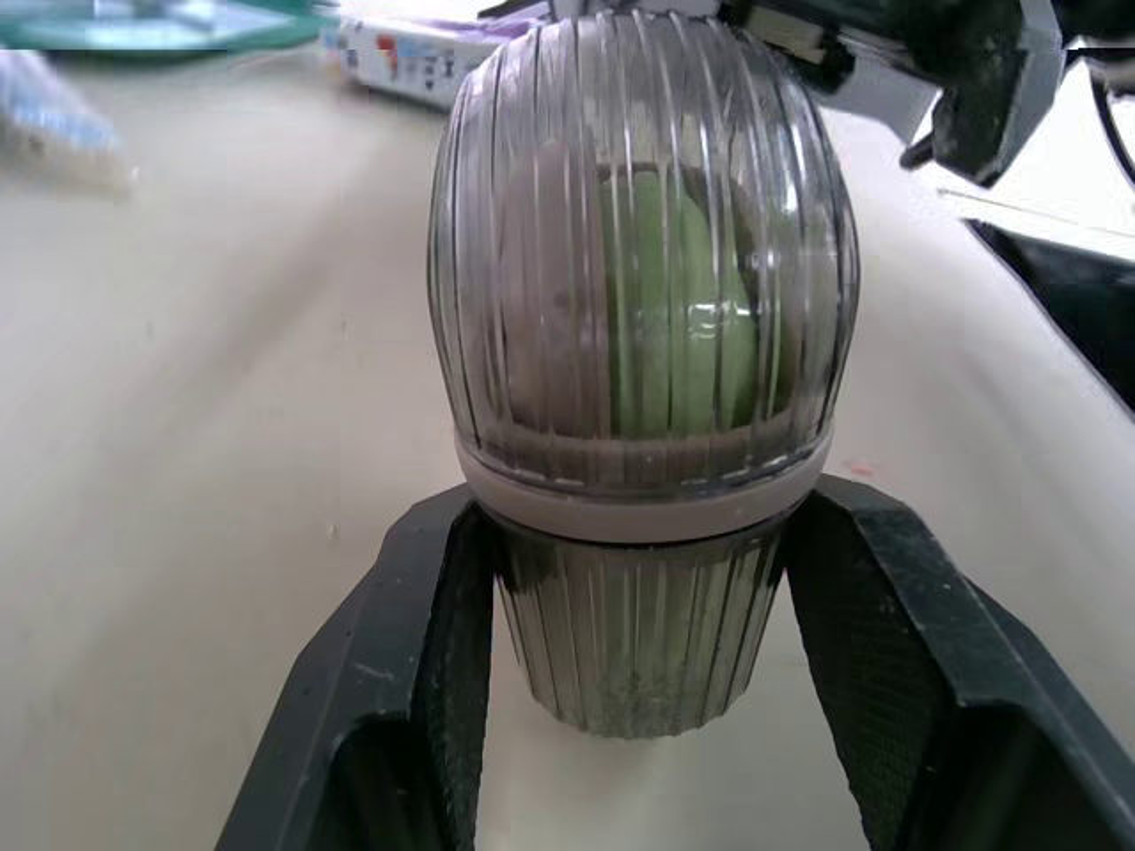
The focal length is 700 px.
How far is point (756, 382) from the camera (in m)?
0.07
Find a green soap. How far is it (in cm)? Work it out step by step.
Position in the image: (664, 344)
Endpoints: (675, 206), (687, 434)
Size in the image = √((687 - 675)² + (434 - 206)²) = 228 px
Actual size ≈ 2.1 cm
Distance = focal length · actual size / size in the image = 700 · 2.1 / 228 = 6.4 cm
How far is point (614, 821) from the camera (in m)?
0.12
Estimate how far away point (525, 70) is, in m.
0.07
